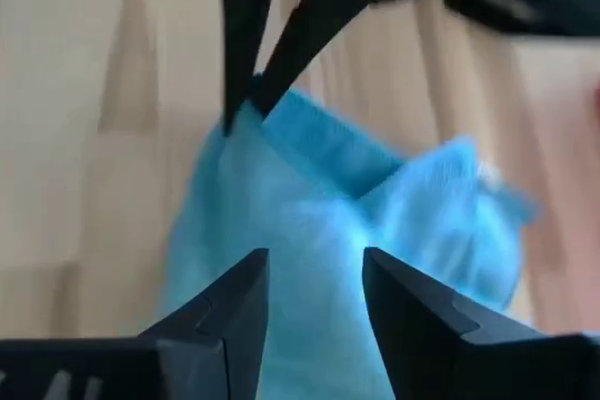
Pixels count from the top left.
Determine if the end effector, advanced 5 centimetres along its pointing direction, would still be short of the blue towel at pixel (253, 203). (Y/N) Y
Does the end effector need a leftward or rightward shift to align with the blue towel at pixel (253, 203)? left
